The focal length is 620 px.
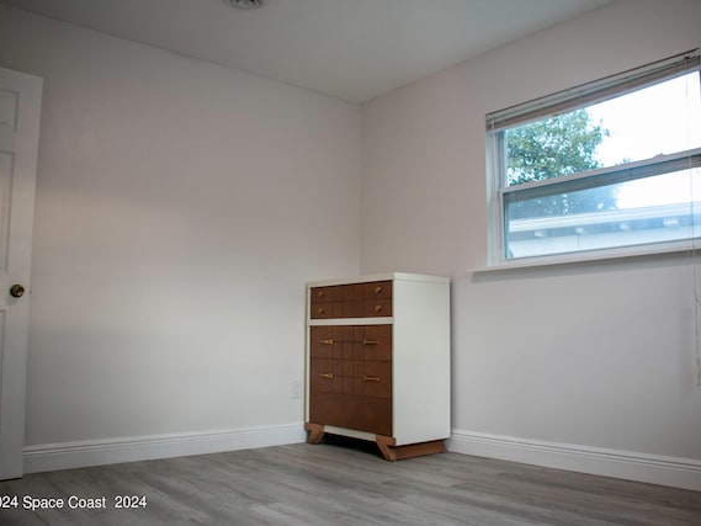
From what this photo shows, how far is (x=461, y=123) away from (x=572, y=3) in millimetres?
968

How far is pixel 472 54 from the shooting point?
3.80m

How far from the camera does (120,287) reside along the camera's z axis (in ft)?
11.3

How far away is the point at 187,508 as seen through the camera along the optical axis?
2.42m

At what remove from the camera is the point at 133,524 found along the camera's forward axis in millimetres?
2215

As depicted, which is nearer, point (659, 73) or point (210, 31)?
point (659, 73)

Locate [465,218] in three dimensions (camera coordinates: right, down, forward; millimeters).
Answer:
(702, -272, 3801)

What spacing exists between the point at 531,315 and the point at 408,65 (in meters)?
1.77

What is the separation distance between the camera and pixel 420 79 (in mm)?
4184

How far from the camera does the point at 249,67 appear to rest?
13.2 feet

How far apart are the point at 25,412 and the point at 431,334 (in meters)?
2.16

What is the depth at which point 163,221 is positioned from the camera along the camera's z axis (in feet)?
11.9

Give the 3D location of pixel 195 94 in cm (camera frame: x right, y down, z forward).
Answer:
(-95, -104, 385)

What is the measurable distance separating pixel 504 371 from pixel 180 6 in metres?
2.63

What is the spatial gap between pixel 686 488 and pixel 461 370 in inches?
53.4

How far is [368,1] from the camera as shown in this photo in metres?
3.22

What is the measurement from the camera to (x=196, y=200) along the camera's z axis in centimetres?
379

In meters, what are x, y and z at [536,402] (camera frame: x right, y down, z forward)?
(0.99, 0.74, 3.30)

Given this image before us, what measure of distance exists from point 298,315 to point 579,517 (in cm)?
231

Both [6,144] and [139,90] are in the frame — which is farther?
[139,90]

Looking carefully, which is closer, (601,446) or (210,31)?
(601,446)
